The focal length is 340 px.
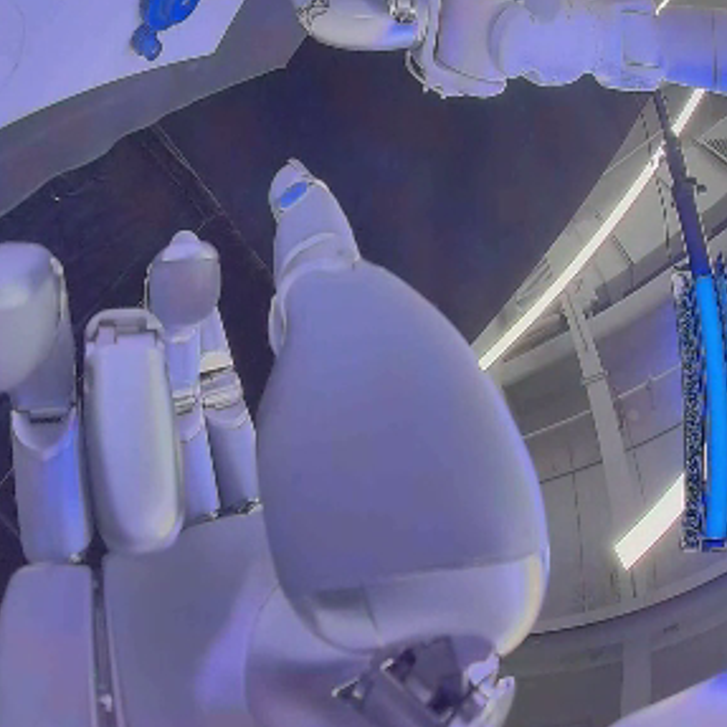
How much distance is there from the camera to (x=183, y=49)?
0.249m

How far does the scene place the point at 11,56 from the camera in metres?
0.081

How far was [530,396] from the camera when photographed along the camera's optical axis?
269.4 cm

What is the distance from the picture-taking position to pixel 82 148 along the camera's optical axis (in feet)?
0.705

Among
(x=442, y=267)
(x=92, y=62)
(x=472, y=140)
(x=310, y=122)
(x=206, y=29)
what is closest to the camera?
(x=92, y=62)

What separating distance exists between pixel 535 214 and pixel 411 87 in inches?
23.93

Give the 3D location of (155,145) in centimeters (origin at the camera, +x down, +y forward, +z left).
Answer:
(-41.1, 62.8, 47.7)

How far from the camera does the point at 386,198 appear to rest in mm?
914

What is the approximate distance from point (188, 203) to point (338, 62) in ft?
1.551

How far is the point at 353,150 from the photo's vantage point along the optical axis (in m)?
0.818

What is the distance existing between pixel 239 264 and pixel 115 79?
640 mm

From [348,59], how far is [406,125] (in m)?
0.212

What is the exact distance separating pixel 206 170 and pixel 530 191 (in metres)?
1.029

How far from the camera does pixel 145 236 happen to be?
63.8 cm

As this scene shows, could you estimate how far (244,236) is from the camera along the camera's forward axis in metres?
0.832

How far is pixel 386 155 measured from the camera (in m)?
0.850

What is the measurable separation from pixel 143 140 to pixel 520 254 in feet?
4.041

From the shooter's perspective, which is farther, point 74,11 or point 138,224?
point 138,224

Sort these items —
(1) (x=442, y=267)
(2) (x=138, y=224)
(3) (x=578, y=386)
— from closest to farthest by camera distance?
(2) (x=138, y=224)
(1) (x=442, y=267)
(3) (x=578, y=386)

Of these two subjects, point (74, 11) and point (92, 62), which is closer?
point (74, 11)

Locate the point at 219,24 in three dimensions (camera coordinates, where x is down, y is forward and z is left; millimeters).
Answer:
(-295, 268, 142)

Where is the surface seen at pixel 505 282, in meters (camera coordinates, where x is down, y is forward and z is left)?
(-0.223, 1.217, -0.531)

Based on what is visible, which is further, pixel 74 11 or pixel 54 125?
pixel 54 125
